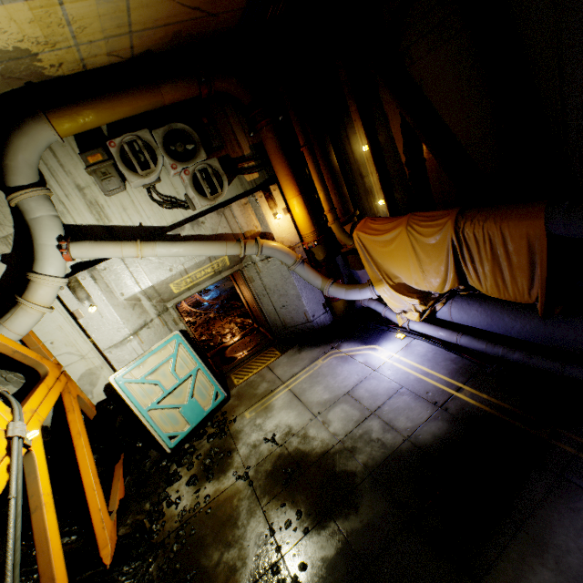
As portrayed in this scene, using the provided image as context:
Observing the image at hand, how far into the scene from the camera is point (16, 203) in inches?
197

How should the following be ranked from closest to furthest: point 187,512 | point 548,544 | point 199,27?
point 548,544 → point 187,512 → point 199,27

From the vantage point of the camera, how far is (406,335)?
643cm

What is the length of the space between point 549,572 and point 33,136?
28.7 ft

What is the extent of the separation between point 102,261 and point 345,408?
5756mm

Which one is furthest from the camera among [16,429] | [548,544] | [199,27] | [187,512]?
[199,27]

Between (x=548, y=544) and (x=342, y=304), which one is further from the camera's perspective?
(x=342, y=304)

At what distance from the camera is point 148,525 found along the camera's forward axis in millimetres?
4832

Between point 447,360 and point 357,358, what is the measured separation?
1.80 m

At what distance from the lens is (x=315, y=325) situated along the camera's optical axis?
8180 mm

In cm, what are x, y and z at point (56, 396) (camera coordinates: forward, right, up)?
(532, -428, -192)

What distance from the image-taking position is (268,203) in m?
7.14

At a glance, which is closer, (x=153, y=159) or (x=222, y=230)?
(x=153, y=159)

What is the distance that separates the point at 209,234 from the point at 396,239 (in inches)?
161

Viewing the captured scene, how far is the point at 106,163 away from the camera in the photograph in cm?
559

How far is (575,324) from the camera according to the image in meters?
4.06

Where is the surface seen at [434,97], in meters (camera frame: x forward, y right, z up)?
(5.20, 2.56, 3.47)

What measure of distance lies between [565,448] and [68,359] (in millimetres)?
8384

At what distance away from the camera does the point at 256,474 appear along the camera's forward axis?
4.86 metres

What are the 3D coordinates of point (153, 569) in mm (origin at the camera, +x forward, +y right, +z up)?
(4145, -1962, -3957)

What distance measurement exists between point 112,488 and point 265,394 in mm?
3344

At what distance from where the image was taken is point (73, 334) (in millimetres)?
6121

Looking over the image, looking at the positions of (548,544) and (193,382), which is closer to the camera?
(548,544)
